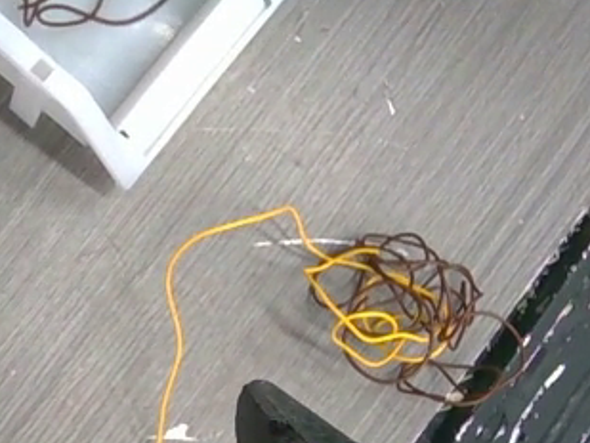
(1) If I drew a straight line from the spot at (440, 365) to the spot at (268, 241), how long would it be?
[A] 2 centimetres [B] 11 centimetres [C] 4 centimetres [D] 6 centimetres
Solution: [B] 11 centimetres
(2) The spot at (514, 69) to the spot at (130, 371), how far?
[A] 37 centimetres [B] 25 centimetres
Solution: [B] 25 centimetres
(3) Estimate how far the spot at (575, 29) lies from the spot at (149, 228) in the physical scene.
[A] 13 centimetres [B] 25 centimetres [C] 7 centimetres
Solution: [B] 25 centimetres
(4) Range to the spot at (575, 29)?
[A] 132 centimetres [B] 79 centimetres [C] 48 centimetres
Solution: [C] 48 centimetres
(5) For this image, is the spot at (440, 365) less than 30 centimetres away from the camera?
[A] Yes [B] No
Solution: [B] No
